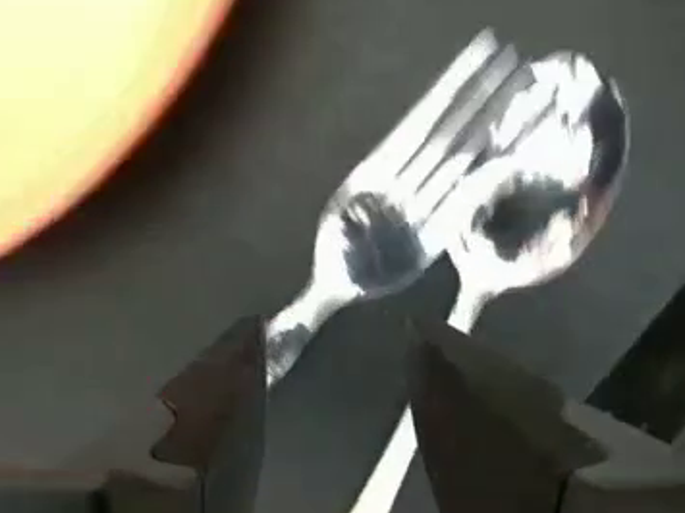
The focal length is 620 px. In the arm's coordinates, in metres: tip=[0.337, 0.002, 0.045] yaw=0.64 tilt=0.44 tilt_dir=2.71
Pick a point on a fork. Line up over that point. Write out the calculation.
Fork: pixel (396, 211)
Where the gripper would land: (358, 310)
Gap right in the picture ≈ 0.009 m
Gap up in the picture ≈ 0.026 m
Picture right, in the arm's axes = (cos(yaw), sin(yaw)) = (cos(0.64), sin(0.64)) = (0.802, 0.597)
Picture up, in the arm's axes = (-sin(yaw), cos(yaw)) = (-0.597, 0.802)
Move = gap right × picture right + gap up × picture up = 0.009 × (0.802, 0.597) + 0.026 × (-0.597, 0.802) = (-0.008, 0.026) m
Target = tip + move = (0.337, 0.002) + (-0.008, 0.026) = (0.329, 0.028) m
Length of the move = √((-0.008)² + 0.026²) = 0.027 m
Already lined up (within 0.02 m)? 0.027 ≥ 0.02, so no
